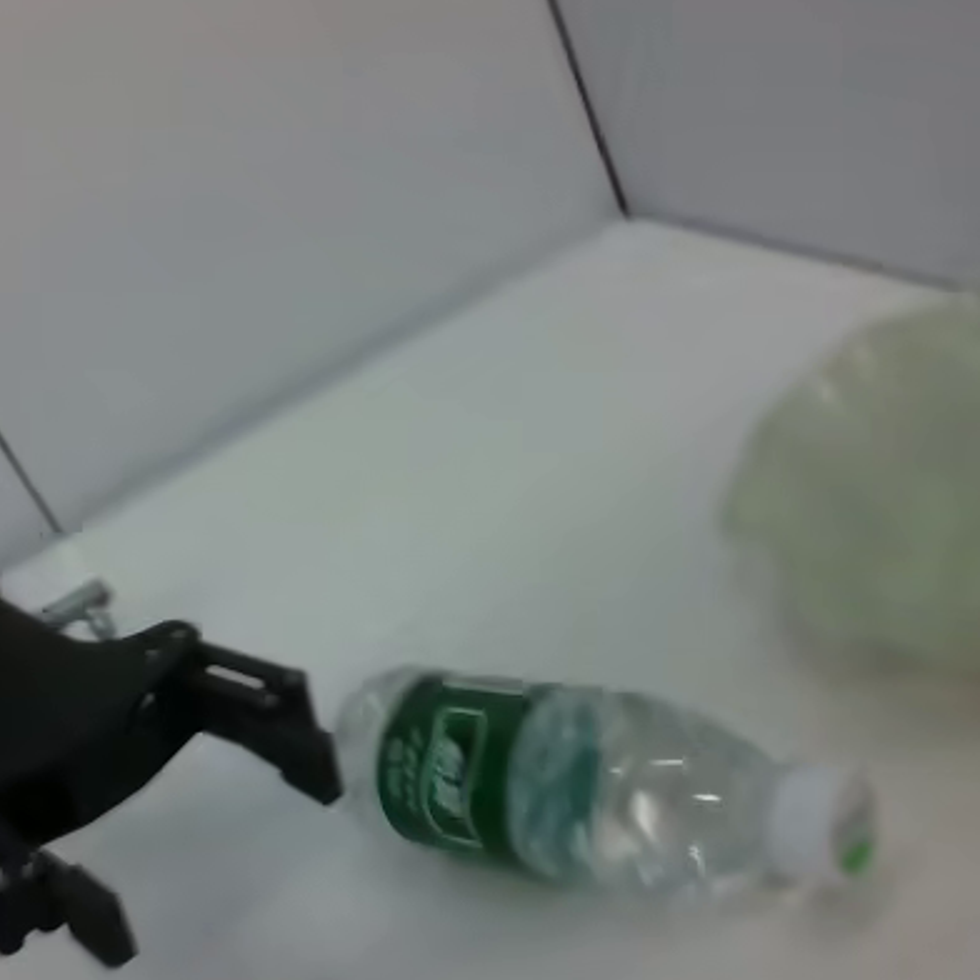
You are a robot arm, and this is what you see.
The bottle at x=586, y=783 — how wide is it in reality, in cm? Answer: 5.9 centimeters
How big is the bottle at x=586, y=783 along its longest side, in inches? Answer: 6.3 inches
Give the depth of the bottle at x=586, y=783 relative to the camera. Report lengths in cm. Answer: 44.3 centimeters
